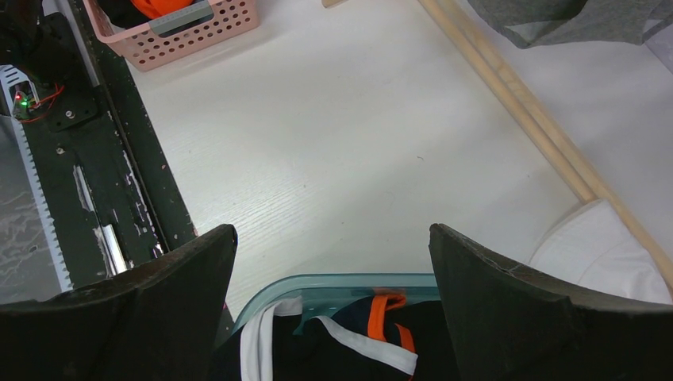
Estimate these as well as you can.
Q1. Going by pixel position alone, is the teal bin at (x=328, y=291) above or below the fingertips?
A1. below

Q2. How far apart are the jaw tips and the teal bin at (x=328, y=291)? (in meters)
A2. approximately 0.224 m

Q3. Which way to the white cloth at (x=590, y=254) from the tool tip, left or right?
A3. right

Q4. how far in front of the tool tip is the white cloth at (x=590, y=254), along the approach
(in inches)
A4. approximately 4.5 in

